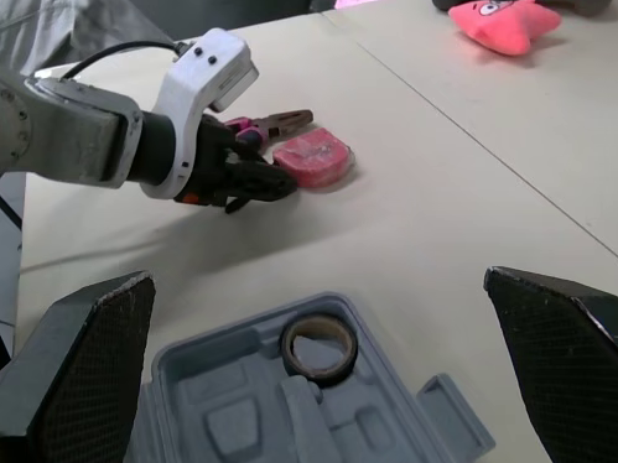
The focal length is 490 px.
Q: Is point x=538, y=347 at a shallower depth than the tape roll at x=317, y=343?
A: Yes.
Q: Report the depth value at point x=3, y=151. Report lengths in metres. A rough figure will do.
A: 0.25 metres.
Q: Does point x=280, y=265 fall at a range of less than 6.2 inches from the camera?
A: No.
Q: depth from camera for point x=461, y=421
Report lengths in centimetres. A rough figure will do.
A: 22 centimetres.
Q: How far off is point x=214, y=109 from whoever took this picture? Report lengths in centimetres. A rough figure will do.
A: 33 centimetres.
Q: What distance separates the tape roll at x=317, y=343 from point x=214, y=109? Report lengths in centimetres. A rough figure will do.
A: 17 centimetres.
